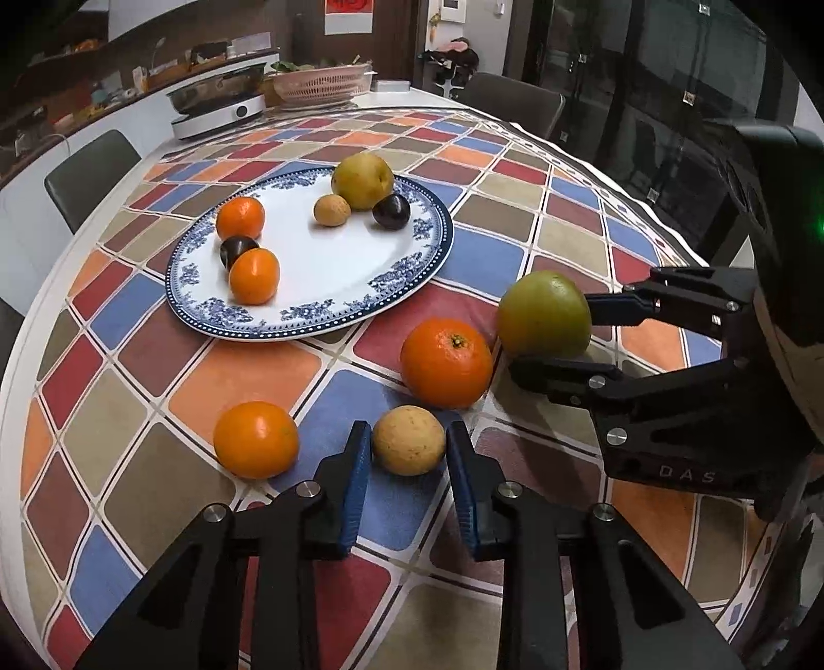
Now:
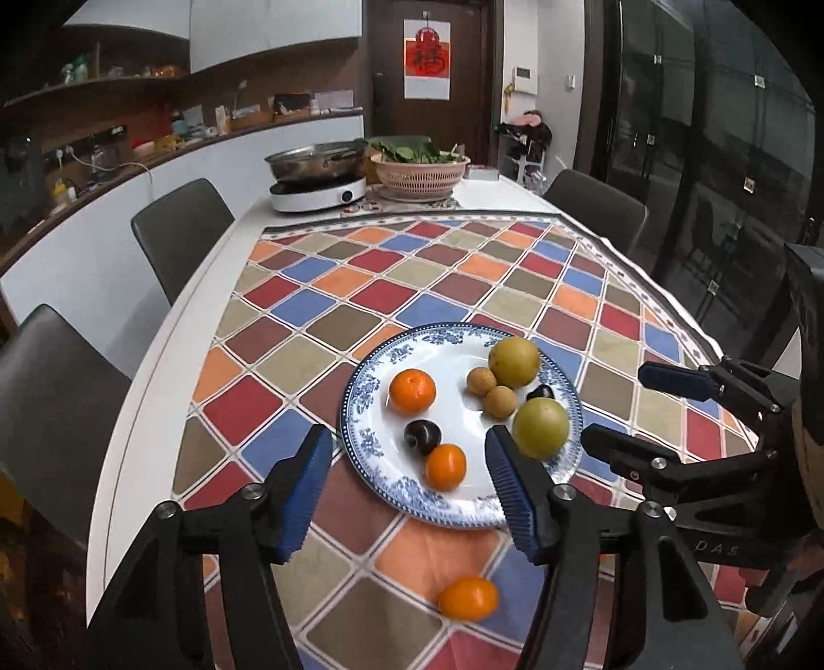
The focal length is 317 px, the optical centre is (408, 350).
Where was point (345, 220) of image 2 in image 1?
[239, 132]
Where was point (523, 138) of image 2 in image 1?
[447, 63]
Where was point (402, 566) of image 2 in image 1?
[197, 404]
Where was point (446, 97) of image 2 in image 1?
[368, 30]
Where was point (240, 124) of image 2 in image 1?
[157, 81]
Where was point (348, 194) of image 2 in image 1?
[242, 109]
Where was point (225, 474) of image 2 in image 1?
[76, 348]
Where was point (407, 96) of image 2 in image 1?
[328, 32]
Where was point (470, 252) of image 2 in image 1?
[353, 131]
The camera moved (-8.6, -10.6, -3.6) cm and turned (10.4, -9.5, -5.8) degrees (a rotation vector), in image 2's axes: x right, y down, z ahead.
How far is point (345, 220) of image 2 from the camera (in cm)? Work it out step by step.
Same point in image 1: (239, 132)
Lens distortion: too large to triangulate
Depth by eye ≈ 63.1 cm
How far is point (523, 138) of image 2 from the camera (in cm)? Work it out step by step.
Same point in image 1: (447, 63)
Lens distortion: too large to triangulate
Depth by eye ≈ 161.0 cm
